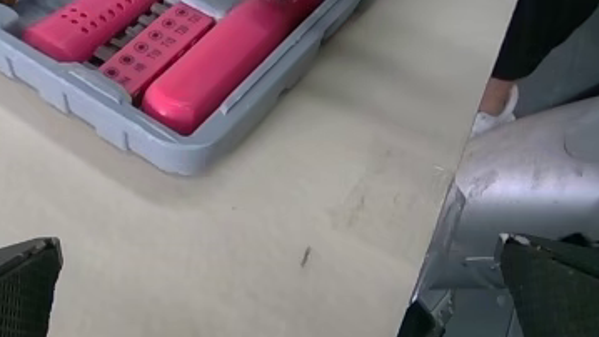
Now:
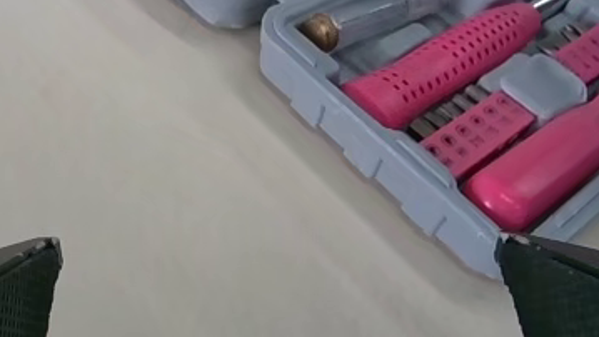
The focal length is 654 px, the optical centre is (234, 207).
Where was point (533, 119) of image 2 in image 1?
[210, 21]
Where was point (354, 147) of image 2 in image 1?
[42, 87]
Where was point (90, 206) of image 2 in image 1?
out of view
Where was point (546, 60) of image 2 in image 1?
out of view
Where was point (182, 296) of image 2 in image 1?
out of view
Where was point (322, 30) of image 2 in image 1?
out of view
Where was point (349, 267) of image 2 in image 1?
[54, 196]
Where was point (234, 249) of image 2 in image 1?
out of view
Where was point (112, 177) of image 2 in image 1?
out of view
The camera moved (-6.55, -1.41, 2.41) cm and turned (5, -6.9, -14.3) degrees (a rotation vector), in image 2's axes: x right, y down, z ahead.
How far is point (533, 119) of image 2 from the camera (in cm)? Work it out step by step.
Same point in image 1: (210, 21)
Lens distortion: small
With the camera's turn undone = (210, 21) rotated by (-5, 6.9, 14.3) degrees = (327, 89)
Parallax in x = 327 - 533 = -206 px
Pixels from centre = 327 - 234 = 93 px
Depth = (focal length * move right - pixels from centre * move ahead) / parallax = (654 * (-6.55) - 93 * 2.41) / (-206) = (-4283.7 - 224.13) / (-206) = -4507.83 / (-206) = 21.9 cm
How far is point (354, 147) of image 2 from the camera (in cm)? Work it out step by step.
Same point in image 1: (42, 87)
Lens distortion: small
With the camera's turn undone = (42, 87) rotated by (-5, 6.9, 14.3) degrees = (153, 115)
Parallax in x = 153 - 354 = -201 px
Pixels from centre = 153 - 234 = -81 px
Depth = (focal length * move right - pixels from centre * move ahead) / parallax = (654 * (-6.55) - (-81) * 2.41) / (-201) = (-4283.7 - (-195.21)) / (-201) = -4088.49 / (-201) = 20.3 cm
